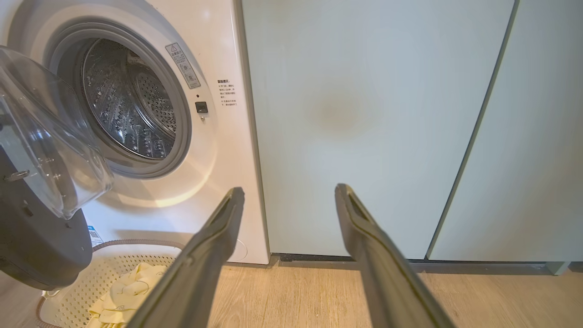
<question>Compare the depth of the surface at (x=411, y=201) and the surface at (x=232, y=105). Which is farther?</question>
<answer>The surface at (x=411, y=201).</answer>
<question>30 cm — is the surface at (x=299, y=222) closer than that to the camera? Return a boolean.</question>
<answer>False</answer>
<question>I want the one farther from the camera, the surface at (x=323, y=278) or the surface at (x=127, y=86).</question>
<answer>The surface at (x=323, y=278).</answer>
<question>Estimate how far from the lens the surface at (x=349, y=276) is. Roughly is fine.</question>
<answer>Around 63 cm.</answer>
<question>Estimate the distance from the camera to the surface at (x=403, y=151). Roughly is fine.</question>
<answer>Around 43 cm.</answer>
